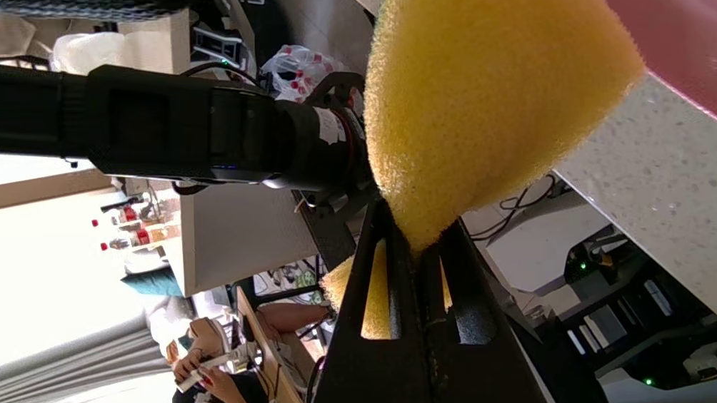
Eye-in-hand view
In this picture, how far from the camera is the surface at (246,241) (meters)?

About 1.663 m

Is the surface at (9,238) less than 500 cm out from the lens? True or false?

True

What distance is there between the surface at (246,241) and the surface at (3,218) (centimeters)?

About 216.3 cm

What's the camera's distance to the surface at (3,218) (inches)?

About 112.8 in

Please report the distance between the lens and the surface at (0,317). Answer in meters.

About 3.092 m

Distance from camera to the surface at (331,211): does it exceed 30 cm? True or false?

True

